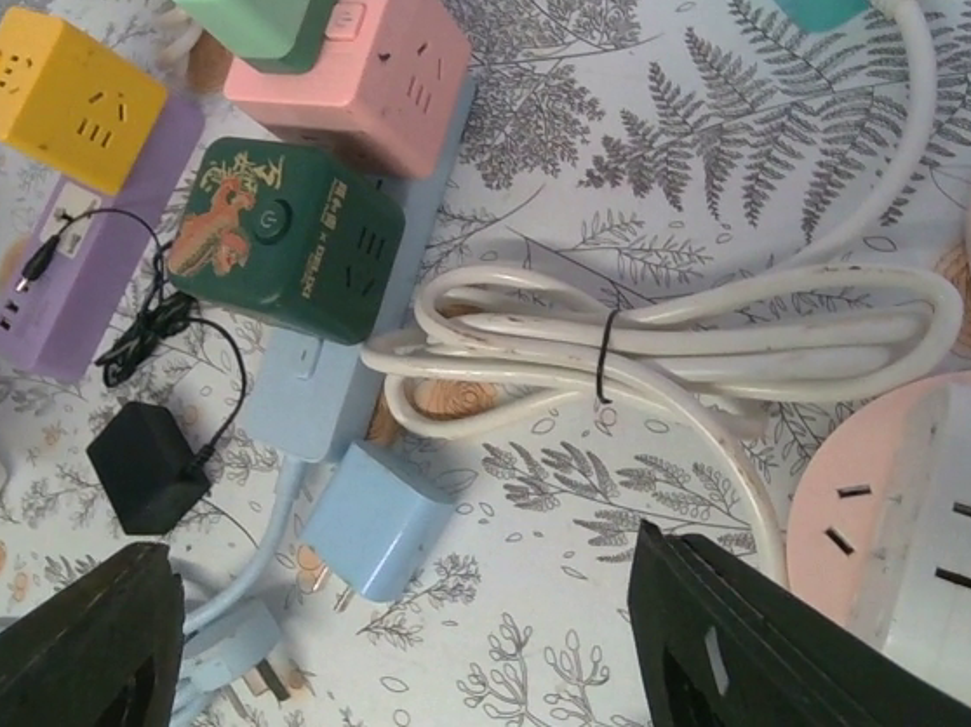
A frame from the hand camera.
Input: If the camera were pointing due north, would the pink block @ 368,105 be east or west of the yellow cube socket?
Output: East
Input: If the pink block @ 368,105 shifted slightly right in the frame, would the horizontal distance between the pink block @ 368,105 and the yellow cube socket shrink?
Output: No
